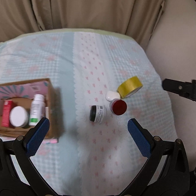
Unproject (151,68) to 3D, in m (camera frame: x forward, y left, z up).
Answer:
(0.504, -0.349, 0.181)

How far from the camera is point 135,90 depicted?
335 millimetres

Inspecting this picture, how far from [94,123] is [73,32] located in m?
0.601

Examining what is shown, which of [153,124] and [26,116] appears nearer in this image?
[26,116]

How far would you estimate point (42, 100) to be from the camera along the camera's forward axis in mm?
258

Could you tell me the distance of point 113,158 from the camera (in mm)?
257

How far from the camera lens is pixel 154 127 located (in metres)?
0.332

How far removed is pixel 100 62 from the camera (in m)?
0.426

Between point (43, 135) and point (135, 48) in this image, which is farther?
point (135, 48)

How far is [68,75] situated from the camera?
0.356 metres

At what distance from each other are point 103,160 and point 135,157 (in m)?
0.121

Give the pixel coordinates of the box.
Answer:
[52, 96]

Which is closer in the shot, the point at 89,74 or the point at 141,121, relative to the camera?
the point at 141,121

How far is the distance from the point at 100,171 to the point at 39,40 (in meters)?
0.755

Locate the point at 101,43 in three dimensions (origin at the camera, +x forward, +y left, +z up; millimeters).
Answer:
(501, -29, 332)

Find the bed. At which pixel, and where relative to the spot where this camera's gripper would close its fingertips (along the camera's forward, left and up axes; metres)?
(61, 63), offset (0.246, 0.148, 0.185)

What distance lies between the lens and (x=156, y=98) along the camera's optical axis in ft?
1.327

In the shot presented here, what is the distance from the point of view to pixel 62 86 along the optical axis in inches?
12.95
